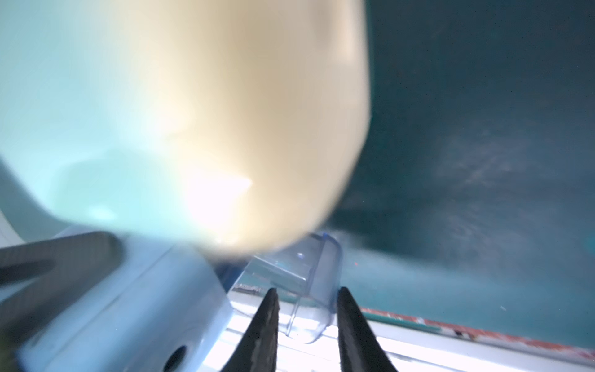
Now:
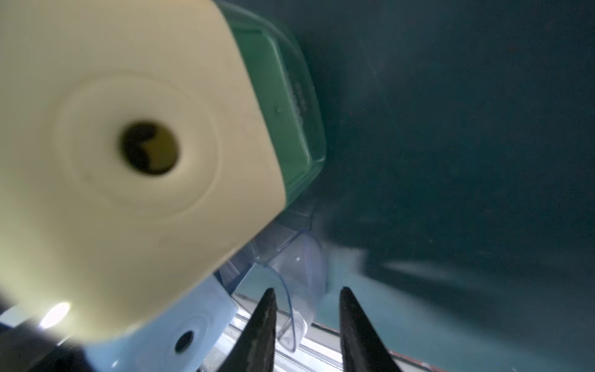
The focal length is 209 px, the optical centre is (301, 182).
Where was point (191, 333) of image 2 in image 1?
moved
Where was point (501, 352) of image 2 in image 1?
[493, 295]
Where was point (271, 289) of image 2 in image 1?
on the gripper
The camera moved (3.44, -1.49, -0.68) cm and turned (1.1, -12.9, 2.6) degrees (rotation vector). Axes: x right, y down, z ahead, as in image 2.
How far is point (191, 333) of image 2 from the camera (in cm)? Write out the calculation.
Same point in image 1: it moved, so can't triangulate
Estimated depth ≈ 10.1 cm
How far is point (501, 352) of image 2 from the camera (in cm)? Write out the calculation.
Same point in image 1: (493, 295)
Lens distortion: small, but non-square pixels can throw off triangulation
Estimated depth ≈ 8.1 cm
